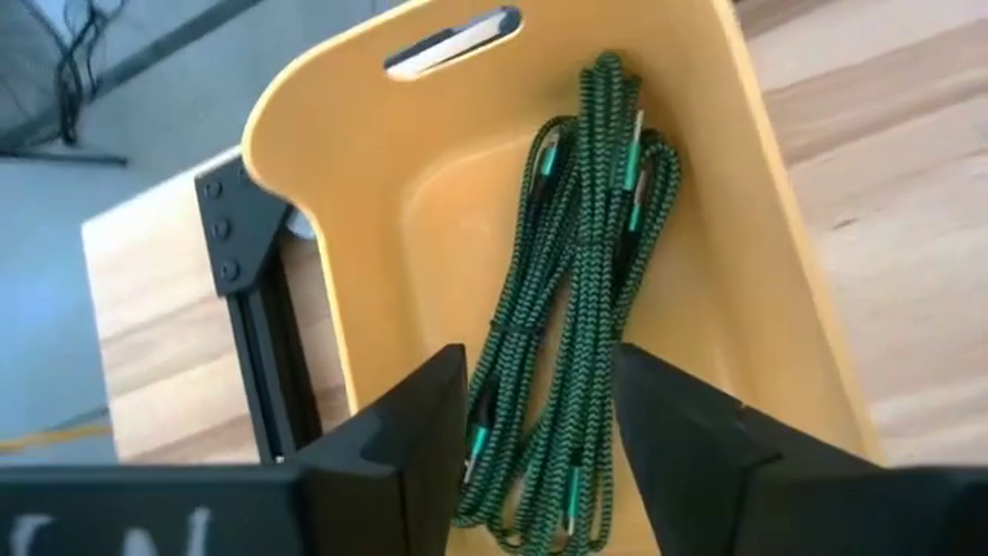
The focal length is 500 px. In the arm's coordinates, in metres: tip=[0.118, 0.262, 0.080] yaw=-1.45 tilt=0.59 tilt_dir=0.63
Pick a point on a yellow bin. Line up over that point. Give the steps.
Yellow bin: at (392, 153)
Where the gripper would land: (592, 366)
Gap right in the image ~ -0.077 m
Gap up in the image ~ 0.087 m
Image right, in the arm's axes = (cos(yaw), sin(yaw)) = (cos(-1.45), sin(-1.45)) = (0.121, -0.993)
Image up, in the arm's axes = (-sin(yaw), cos(yaw)) = (0.993, 0.121)
Move = gap right * image right + gap up * image up = -0.077 * (0.121, -0.993) + 0.087 * (0.993, 0.121) = (0.077, 0.087) m
Goal = tip + move = (0.118, 0.262) + (0.077, 0.087) = (0.195, 0.349) m
Length of the move = sqrt(0.077**2 + 0.087**2) = 0.116 m
Already lined up (within 0.02 m)? 0.116 >= 0.02, so no
